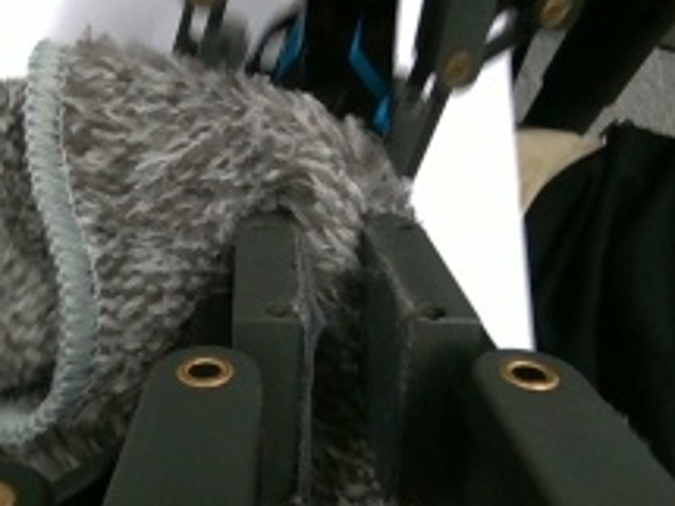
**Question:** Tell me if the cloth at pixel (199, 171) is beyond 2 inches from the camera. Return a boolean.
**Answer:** True

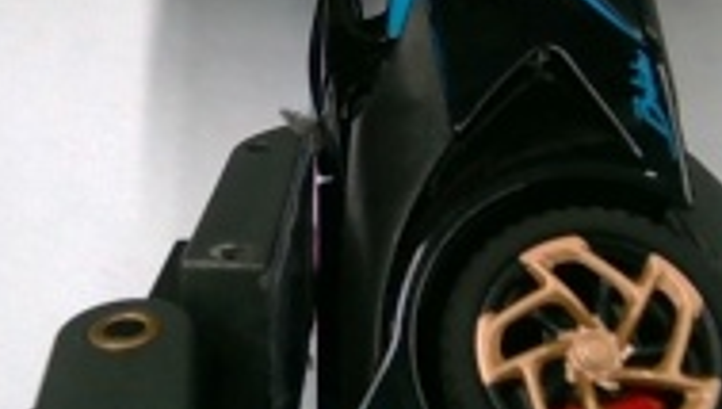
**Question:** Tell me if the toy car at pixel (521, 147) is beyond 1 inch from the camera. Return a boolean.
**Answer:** True

